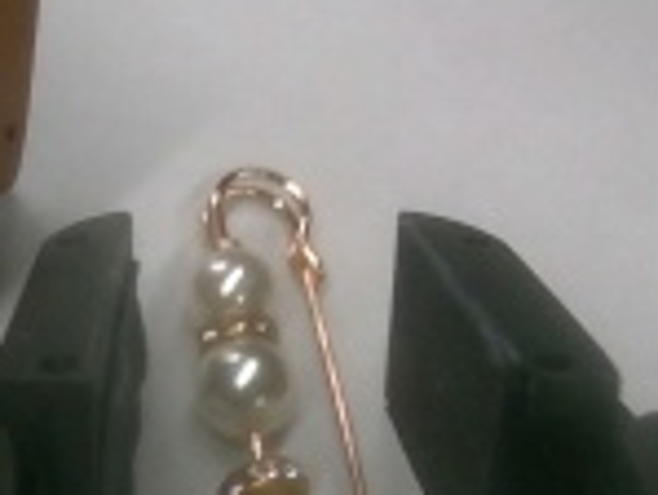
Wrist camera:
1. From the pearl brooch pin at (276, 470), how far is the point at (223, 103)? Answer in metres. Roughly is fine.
0.06m
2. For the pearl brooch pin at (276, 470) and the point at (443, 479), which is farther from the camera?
the pearl brooch pin at (276, 470)
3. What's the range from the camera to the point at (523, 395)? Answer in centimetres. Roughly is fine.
7cm
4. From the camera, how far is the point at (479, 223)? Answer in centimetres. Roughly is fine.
15cm
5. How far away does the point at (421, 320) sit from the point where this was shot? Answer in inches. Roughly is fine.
4in
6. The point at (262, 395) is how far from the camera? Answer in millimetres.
114mm
